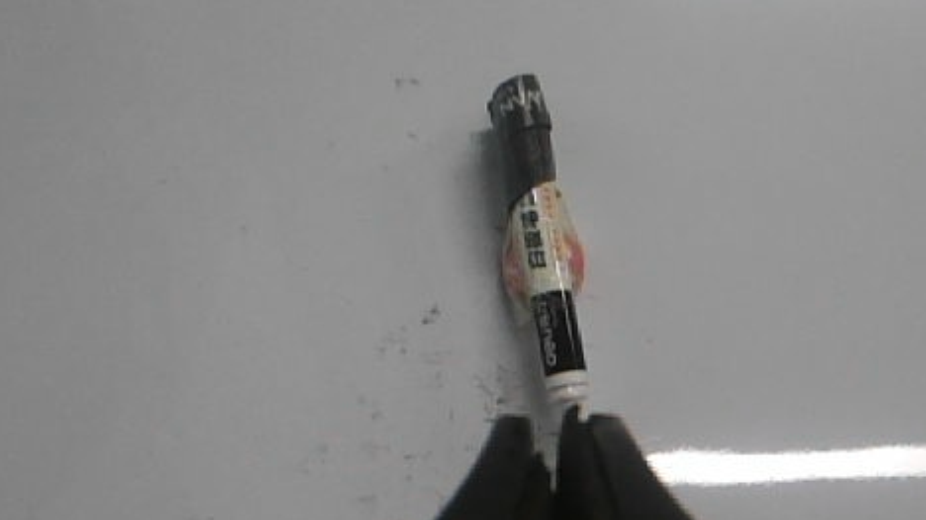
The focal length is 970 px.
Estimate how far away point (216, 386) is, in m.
0.348
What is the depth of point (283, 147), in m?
0.372
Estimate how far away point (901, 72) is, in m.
0.380
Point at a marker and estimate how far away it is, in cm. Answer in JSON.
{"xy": [543, 260], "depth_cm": 33.9}
